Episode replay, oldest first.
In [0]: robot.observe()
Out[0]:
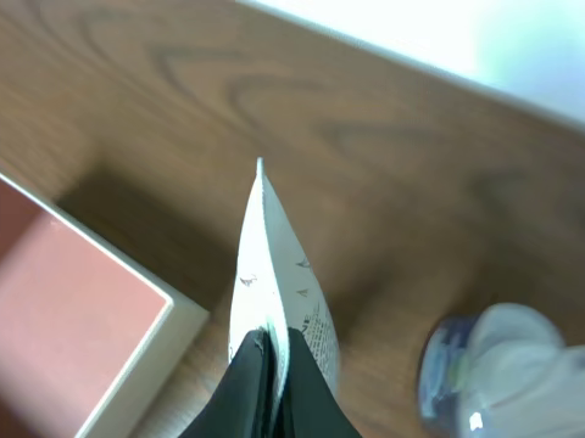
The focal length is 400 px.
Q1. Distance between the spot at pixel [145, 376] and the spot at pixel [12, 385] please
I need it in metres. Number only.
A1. 0.141

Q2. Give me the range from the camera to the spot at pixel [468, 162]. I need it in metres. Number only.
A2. 0.345

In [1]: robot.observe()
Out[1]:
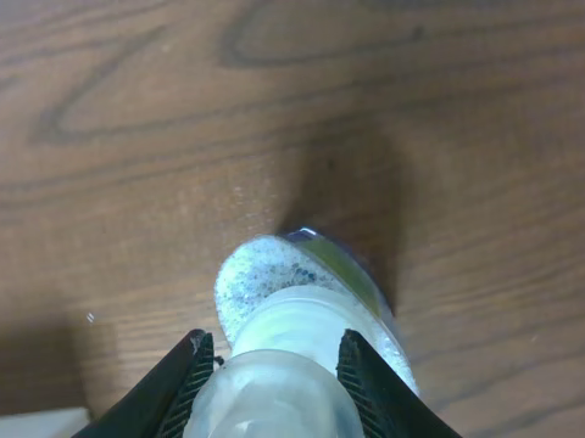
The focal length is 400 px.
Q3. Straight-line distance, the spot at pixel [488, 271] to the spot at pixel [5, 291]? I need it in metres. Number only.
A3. 0.306

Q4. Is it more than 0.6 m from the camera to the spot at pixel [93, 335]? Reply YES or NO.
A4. NO

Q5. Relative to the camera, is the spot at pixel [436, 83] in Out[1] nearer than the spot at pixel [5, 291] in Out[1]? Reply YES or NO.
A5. YES

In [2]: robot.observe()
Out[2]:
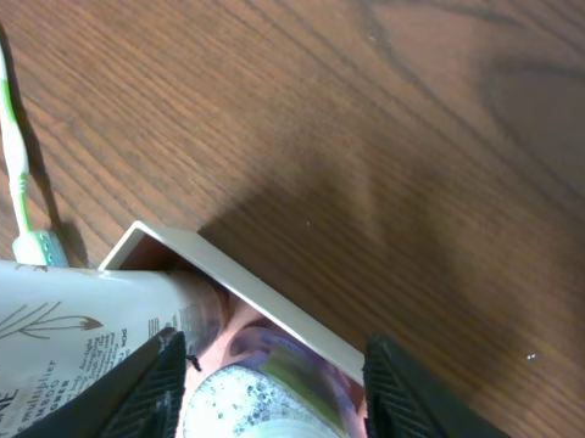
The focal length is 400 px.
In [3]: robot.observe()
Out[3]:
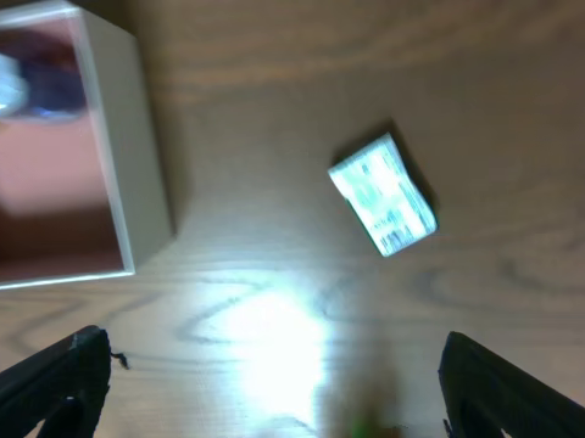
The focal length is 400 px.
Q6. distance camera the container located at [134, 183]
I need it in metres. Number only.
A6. 0.302

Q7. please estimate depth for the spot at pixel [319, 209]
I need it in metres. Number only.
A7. 0.362

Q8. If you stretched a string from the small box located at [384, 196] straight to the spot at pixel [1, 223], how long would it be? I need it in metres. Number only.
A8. 0.374

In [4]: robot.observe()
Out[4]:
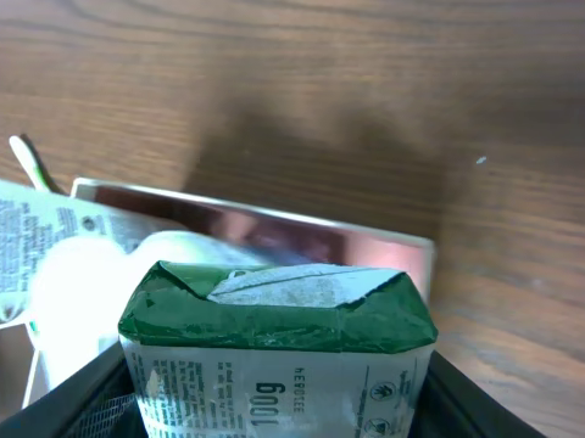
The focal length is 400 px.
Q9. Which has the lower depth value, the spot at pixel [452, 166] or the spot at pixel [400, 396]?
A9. spot at pixel [400, 396]

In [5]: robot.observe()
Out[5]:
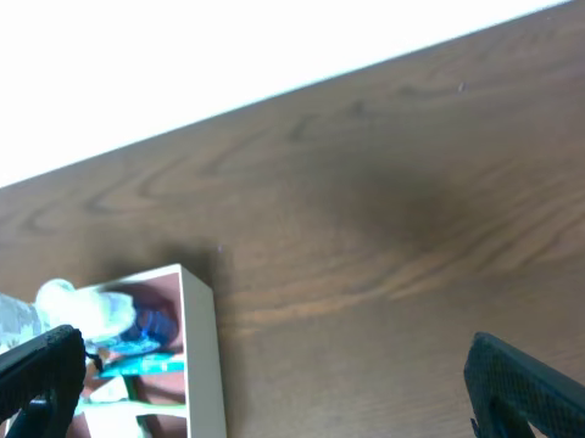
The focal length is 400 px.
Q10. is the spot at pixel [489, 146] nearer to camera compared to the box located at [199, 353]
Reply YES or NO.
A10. NO

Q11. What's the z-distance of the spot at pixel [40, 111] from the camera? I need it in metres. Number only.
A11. 0.536

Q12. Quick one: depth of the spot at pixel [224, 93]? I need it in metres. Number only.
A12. 0.577

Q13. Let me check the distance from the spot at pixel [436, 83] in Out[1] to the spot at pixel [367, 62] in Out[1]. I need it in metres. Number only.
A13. 0.040

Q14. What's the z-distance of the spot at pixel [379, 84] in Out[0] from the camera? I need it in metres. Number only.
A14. 0.376

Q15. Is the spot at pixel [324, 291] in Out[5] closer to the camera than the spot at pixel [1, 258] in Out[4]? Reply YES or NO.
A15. NO

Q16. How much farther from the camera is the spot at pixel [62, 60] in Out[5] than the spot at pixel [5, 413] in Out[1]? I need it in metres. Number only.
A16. 0.214

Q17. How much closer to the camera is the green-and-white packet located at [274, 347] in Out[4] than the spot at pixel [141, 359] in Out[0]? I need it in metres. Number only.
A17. 0.161

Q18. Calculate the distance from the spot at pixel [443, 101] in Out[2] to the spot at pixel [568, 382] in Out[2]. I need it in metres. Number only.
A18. 0.180

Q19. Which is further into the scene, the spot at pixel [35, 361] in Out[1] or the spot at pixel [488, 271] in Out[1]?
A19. spot at pixel [35, 361] in Out[1]

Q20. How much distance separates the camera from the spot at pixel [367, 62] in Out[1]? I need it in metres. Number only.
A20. 0.225

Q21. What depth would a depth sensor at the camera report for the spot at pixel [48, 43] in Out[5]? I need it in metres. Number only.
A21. 0.453

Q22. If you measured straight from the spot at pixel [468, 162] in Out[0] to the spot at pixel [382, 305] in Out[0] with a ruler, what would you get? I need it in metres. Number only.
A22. 0.146

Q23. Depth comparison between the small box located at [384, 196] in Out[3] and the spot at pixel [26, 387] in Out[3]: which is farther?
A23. small box located at [384, 196] in Out[3]

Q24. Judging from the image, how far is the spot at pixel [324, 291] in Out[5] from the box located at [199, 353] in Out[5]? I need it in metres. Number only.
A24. 0.156

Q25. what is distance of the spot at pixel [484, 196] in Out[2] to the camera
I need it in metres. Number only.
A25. 0.245

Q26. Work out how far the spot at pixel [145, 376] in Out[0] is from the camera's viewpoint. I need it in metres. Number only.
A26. 0.250

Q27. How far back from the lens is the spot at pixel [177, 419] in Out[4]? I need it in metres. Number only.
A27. 0.073

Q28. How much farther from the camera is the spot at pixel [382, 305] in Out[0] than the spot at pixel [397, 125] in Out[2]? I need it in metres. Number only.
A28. 0.062

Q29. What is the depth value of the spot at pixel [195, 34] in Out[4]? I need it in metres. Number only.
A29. 0.313

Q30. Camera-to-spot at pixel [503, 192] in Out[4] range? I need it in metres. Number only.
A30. 0.224

